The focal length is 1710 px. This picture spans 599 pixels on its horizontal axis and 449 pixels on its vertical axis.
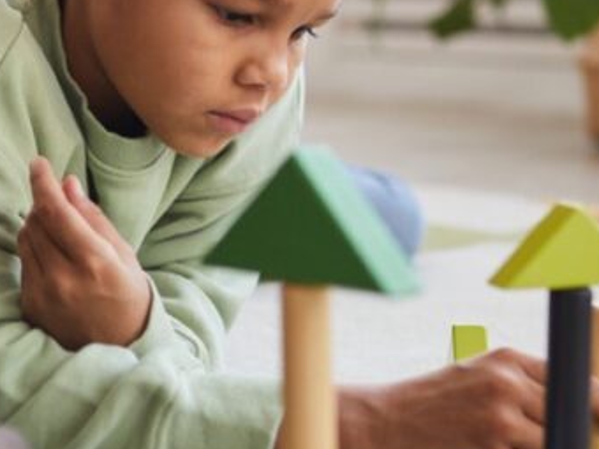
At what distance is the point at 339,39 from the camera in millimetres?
3982

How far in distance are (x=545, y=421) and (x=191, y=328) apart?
0.34 meters

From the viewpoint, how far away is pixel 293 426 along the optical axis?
29.3 inches

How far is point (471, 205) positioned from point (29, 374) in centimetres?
137

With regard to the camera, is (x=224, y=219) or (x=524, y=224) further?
(x=524, y=224)

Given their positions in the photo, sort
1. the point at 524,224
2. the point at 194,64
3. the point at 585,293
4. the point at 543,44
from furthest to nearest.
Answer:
the point at 543,44 → the point at 524,224 → the point at 194,64 → the point at 585,293

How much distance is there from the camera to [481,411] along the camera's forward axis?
0.96 m

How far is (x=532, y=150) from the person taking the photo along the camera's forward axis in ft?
9.62

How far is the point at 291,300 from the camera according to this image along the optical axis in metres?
0.74

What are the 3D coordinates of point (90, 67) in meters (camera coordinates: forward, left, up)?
(1.19, 0.15, 0.11)

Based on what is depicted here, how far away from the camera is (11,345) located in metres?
0.96

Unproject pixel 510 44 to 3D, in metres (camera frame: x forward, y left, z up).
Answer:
(3.62, -0.44, 0.38)

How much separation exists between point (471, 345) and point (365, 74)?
9.46ft

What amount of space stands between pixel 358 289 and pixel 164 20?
454mm

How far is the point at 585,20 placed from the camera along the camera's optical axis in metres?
2.75

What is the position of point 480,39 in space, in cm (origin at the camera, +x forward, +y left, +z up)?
(368, -38, 39)

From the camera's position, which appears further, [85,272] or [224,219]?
[224,219]

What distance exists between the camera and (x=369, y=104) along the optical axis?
146 inches

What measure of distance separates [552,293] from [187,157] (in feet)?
1.48

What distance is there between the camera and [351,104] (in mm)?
3692

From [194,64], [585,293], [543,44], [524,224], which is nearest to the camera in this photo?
[585,293]

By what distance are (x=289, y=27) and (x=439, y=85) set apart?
2.65 m
